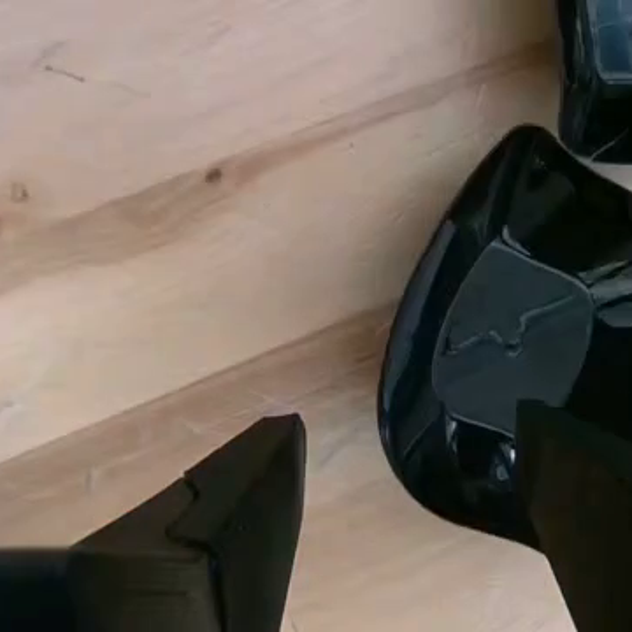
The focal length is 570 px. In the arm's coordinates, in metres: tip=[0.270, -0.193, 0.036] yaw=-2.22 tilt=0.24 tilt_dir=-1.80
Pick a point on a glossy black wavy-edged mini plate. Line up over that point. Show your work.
Glossy black wavy-edged mini plate: pixel (541, 334)
Where the gripper would land: (346, 341)
Offset right in the picture ≈ 0.044 m
Offset up in the picture ≈ 0.007 m
Picture right, in the arm's axes = (cos(yaw), sin(yaw)) = (cos(-2.22), sin(-2.22)) = (-0.605, -0.797)
Picture up, in the arm's axes = (-sin(yaw), cos(yaw)) = (0.797, -0.605)
Move = offset right · picture right + offset up · picture up = 0.044 · (-0.605, -0.797) + 0.007 · (0.797, -0.605) = (-0.021, -0.039) m
New position = tip + move = (0.270, -0.193) + (-0.021, -0.039) = (0.249, -0.232) m
Distance to move = √((-0.021)² + (-0.039)²) = 0.044 m
Lined up before moving (within 0.02 m)? 0.044 ≥ 0.02, so no
